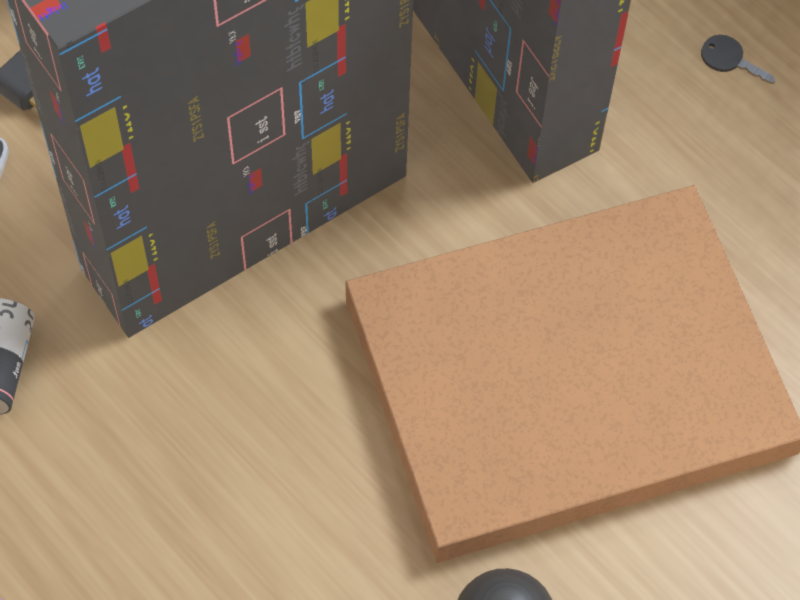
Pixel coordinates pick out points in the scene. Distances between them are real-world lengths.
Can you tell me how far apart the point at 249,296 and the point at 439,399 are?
0.142m

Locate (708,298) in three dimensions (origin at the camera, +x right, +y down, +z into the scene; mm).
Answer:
(184, -1, 1162)

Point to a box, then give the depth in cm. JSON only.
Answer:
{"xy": [570, 371], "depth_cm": 113.9}

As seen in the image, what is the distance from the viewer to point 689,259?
1174 millimetres

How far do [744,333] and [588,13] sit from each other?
217 mm

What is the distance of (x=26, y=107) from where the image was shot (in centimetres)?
123.8

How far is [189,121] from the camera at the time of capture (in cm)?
101.8

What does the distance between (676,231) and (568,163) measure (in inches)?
3.52

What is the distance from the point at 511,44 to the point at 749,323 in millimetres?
217

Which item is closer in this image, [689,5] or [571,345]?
[571,345]

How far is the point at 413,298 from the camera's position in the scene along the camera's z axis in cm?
115.9

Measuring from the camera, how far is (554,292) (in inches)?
45.76

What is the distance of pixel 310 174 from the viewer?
1.147m

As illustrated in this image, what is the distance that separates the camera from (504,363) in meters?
1.141

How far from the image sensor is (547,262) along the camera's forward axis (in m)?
1.171

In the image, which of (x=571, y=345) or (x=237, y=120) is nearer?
(x=237, y=120)

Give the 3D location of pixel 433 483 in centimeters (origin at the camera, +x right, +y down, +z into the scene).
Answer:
(1.9, 10.4, 110.6)

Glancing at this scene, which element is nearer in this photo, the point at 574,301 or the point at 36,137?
the point at 574,301
